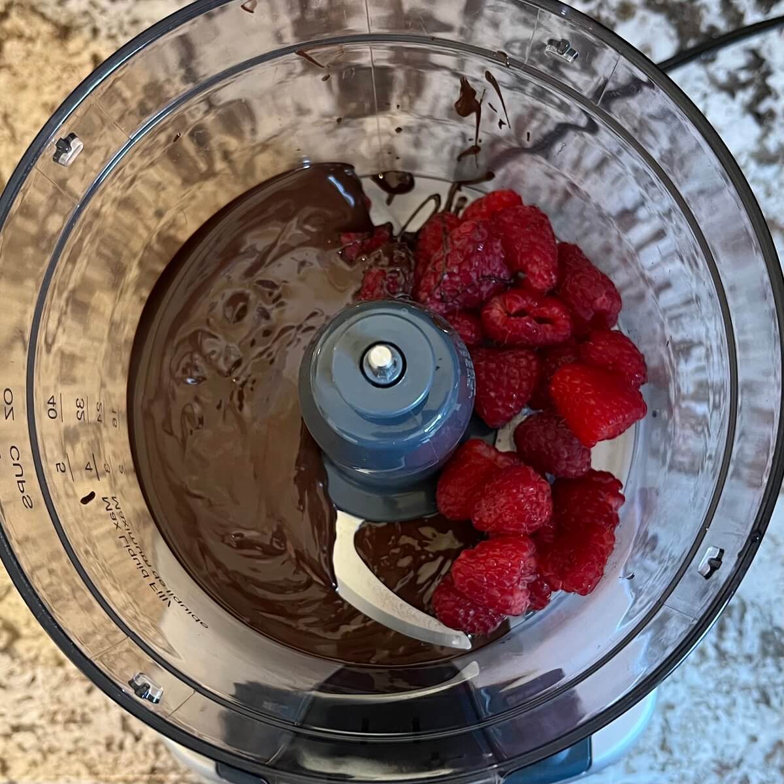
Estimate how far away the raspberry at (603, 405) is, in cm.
22.3
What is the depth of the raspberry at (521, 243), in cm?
23.7
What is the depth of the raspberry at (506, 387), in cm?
23.7
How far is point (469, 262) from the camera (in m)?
0.238
